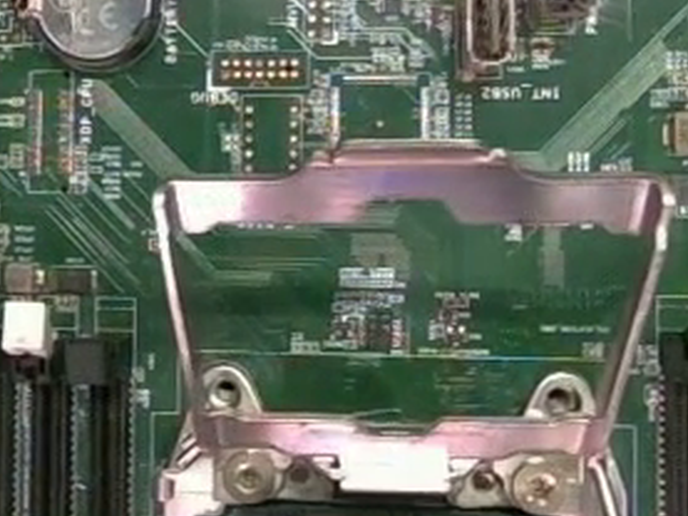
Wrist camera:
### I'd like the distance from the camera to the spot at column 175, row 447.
around 16.1 centimetres

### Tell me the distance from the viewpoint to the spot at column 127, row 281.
around 16.0 centimetres

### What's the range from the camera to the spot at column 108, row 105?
around 15.7 centimetres

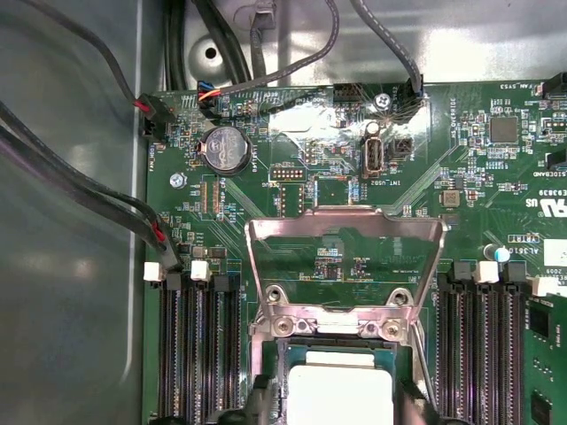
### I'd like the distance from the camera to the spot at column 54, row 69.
around 11.2 centimetres

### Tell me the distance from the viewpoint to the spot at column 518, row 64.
around 16.3 centimetres

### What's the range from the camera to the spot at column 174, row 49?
around 17.3 centimetres

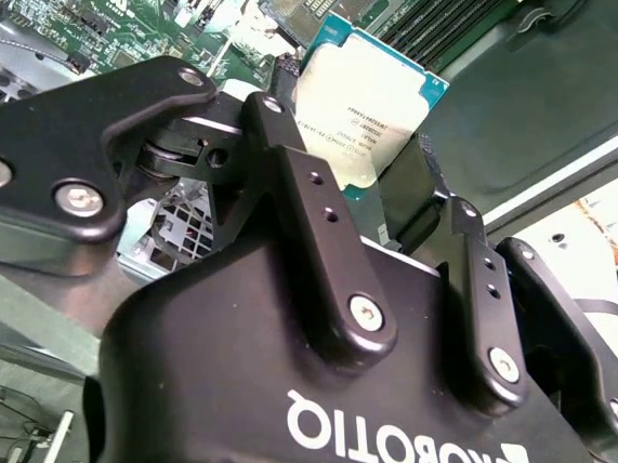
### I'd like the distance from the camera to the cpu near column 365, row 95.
around 15.5 centimetres

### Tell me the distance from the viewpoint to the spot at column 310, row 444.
around 6.1 centimetres

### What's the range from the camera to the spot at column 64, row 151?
around 7.5 centimetres

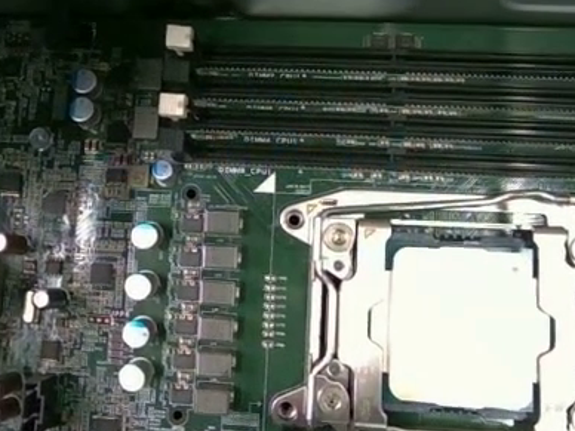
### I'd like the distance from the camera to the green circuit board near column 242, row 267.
around 18.1 centimetres

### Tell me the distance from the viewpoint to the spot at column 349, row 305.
around 17.7 centimetres

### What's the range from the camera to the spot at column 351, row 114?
around 18.3 centimetres

